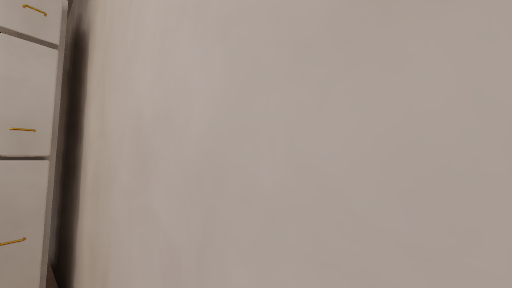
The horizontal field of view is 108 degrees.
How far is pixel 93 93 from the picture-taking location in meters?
1.489

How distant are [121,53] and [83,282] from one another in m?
1.568

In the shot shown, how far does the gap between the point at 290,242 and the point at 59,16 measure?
2.378 metres

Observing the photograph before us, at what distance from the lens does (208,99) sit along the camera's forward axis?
1.784 feet

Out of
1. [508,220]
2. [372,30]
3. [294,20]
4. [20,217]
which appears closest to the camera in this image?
[508,220]

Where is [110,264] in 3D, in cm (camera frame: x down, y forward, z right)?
(63.1, 98.5, -76.1)

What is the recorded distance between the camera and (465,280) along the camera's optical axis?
0.711 ft

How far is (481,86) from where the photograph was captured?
21.8 centimetres

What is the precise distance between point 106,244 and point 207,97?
110.0cm

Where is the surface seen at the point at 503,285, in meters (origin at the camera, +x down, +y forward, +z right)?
(0.150, 0.200, 0.263)

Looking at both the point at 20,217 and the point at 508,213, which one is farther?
the point at 20,217

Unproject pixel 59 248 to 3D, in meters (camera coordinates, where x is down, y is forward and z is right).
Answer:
(1.148, 2.068, -2.158)

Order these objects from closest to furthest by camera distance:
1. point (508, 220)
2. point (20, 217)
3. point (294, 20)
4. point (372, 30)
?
point (508, 220), point (372, 30), point (294, 20), point (20, 217)

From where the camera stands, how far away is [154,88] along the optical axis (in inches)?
30.69

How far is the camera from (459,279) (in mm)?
220

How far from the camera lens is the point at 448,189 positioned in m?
0.230

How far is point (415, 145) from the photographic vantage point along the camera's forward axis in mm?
251

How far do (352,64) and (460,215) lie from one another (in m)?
0.245

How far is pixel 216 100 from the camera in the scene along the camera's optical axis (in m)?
0.520

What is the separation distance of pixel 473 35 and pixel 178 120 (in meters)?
0.672

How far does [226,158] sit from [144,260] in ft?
2.006

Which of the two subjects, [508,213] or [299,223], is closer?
[508,213]

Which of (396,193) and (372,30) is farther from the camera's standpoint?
(372,30)
